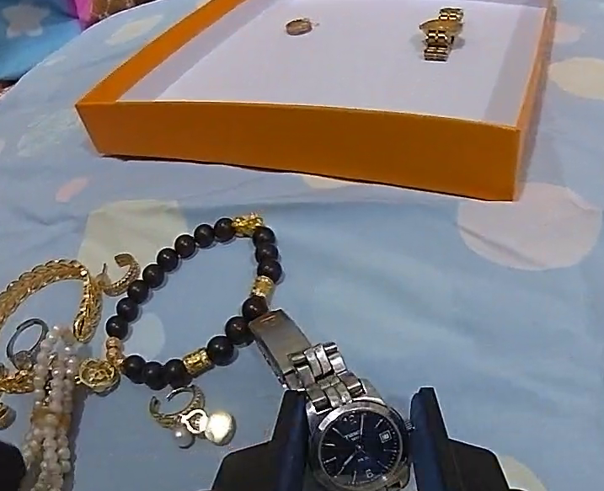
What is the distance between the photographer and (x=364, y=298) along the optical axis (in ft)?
0.51

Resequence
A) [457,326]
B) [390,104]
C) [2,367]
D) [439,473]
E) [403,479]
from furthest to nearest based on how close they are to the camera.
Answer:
1. [390,104]
2. [2,367]
3. [457,326]
4. [403,479]
5. [439,473]

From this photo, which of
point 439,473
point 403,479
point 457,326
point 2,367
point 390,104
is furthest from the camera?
point 390,104

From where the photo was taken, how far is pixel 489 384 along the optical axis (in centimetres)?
12.6

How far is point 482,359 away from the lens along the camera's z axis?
0.13 meters

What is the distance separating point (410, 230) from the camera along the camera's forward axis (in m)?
0.17

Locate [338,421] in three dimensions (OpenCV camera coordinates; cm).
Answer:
(0.8, 3.9, 11.0)

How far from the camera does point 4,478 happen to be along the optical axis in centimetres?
11.3

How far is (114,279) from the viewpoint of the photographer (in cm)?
19.0

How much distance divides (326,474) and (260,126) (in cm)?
13.0

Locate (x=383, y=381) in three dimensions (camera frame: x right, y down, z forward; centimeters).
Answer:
(2.2, 3.6, 13.5)

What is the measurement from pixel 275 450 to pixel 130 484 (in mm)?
63

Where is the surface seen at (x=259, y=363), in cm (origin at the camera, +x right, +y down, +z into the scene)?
(-1.3, 3.4, 14.9)

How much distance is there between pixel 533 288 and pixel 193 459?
10.9cm

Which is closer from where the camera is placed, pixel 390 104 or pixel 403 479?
pixel 403 479

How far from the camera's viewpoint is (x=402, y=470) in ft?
0.37

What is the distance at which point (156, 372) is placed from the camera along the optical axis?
151 mm

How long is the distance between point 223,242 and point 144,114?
7.7 cm

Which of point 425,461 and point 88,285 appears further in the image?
point 88,285

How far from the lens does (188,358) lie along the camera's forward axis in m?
0.15

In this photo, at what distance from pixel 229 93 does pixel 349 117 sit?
12.0 cm

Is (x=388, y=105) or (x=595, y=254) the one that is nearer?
(x=595, y=254)

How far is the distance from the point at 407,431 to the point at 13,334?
15.8 cm
